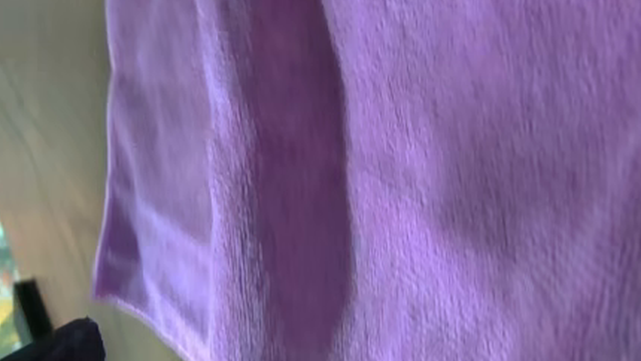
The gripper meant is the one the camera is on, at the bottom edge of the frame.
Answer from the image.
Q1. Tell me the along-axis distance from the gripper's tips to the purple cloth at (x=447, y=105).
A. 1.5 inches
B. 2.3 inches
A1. A

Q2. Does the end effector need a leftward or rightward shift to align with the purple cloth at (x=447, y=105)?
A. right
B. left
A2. A

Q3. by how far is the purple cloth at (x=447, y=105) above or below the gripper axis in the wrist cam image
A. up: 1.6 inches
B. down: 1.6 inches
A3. A

